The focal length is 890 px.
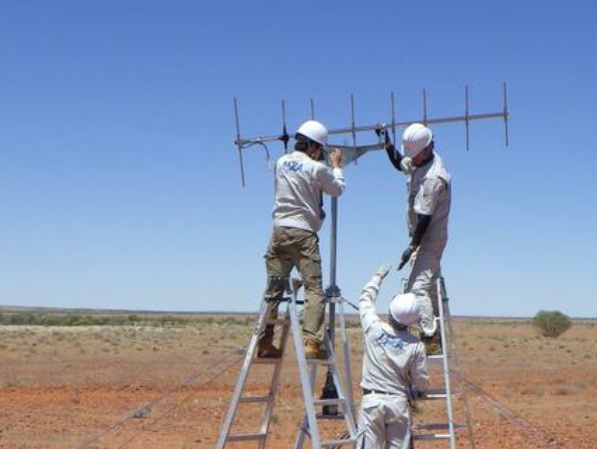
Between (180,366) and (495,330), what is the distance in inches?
1740

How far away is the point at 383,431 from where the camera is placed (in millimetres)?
7493

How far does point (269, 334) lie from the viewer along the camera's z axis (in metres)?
8.01

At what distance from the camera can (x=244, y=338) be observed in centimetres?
5298

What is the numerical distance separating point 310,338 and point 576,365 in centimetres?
2689

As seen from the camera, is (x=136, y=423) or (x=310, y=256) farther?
(x=136, y=423)

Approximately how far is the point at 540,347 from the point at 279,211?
135 ft

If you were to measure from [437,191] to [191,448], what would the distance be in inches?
265

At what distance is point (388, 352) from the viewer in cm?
740

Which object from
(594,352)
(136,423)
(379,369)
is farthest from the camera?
(594,352)

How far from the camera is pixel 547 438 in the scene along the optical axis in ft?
43.1

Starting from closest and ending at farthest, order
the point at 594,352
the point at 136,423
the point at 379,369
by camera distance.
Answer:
the point at 379,369, the point at 136,423, the point at 594,352

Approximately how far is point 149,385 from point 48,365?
31.1ft

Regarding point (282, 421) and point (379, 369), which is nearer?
point (379, 369)

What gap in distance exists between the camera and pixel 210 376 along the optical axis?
26.8 metres

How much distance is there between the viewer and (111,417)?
16.5 m

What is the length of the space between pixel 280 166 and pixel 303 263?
2.80 ft

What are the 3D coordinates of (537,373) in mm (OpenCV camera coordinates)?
(7626, 4765, 27741)

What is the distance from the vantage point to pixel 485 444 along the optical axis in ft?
41.3

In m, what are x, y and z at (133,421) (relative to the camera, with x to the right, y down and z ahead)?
(-2.86, 3.45, 15.55)

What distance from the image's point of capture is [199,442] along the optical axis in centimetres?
1336

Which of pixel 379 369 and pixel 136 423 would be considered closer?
pixel 379 369

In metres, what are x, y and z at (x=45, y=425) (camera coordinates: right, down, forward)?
(-4.27, 3.42, 15.18)
